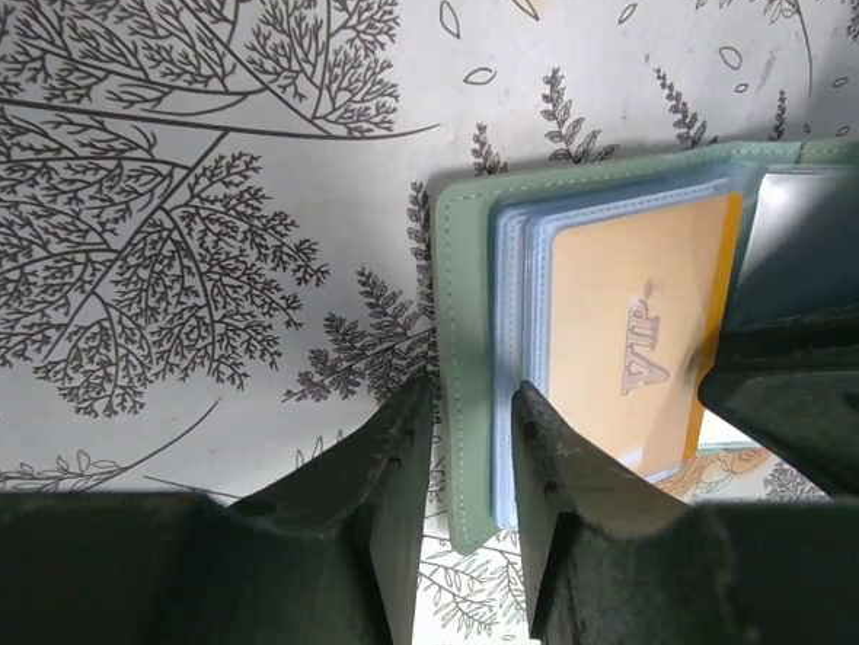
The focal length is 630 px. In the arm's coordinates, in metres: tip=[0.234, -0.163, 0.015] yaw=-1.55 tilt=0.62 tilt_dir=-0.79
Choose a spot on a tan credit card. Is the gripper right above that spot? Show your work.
Tan credit card: at (639, 264)
Spot straight below the gripper: (463, 387)
Offset right in the picture: about 0.044 m
Offset up in the picture: about 0.026 m
Picture right, in the arm's axes = (cos(yaw), sin(yaw)) = (cos(-1.55), sin(-1.55)) = (0.021, -1.000)
Picture up, in the arm's axes = (-sin(yaw), cos(yaw)) = (1.000, 0.021)
Move = offset right * picture right + offset up * picture up = 0.044 * (0.021, -1.000) + 0.026 * (1.000, 0.021) = (0.027, -0.043) m
Goal = tip + move = (0.234, -0.163) + (0.027, -0.043) = (0.261, -0.206) m
Distance to move = sqrt(0.027^2 + (-0.043)^2) = 0.051 m
Lined up (within 0.02 m)? 0.051 >= 0.02, so no
